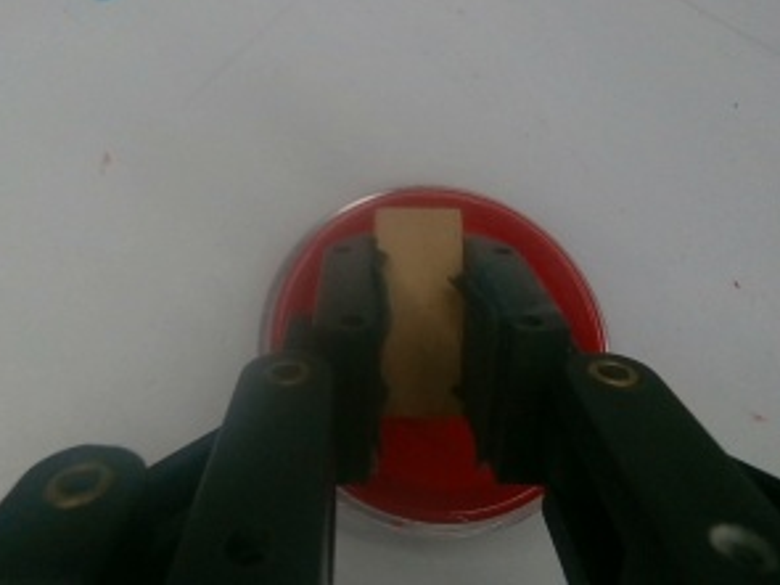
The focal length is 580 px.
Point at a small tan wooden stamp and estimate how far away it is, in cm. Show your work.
Location: (419, 308)
Endpoints: (419, 207), (419, 416)
Size in pixels = 416 − 207 = 209 px
Physical size ≈ 3.6 cm
Depth = focal length × physical size ÷ size in pixels = 580 × 3.6 ÷ 209 = 10.0 cm
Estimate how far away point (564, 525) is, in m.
0.070
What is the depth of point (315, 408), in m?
0.067
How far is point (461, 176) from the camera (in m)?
0.162
